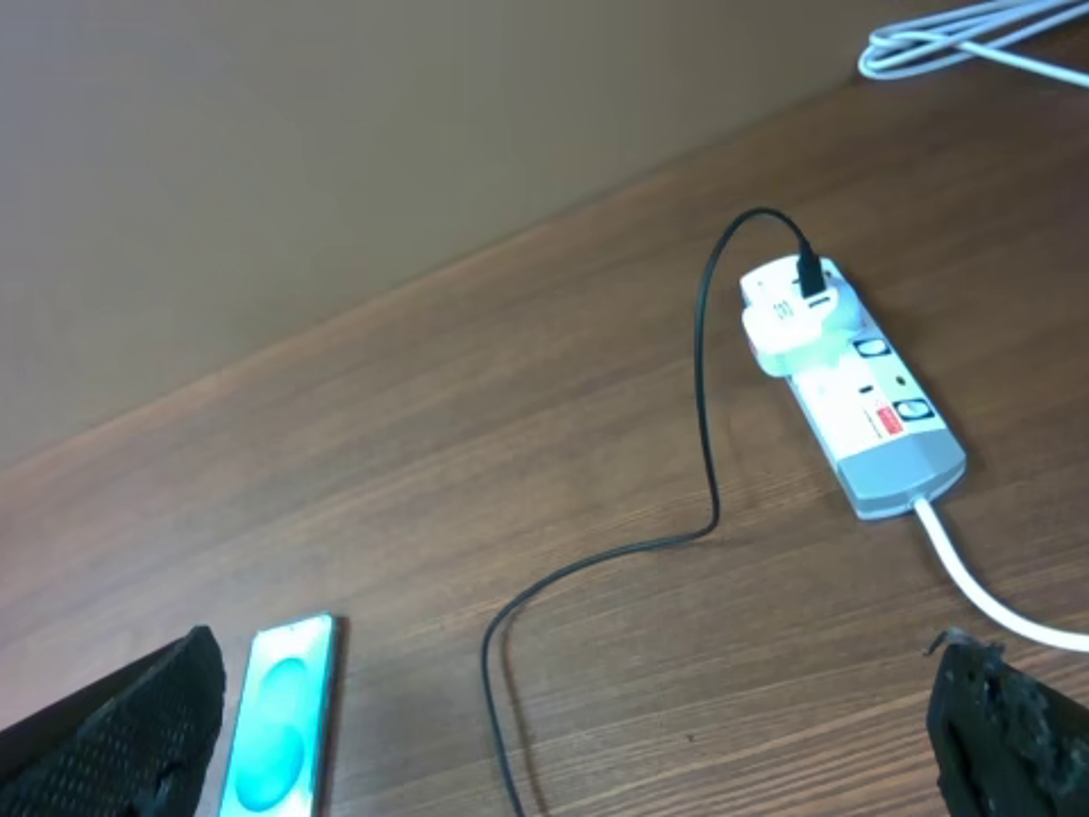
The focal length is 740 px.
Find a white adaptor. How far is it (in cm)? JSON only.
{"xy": [820, 341], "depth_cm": 44.9}
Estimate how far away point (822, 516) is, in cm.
43.0
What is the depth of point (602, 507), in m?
0.487
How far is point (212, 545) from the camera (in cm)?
59.9
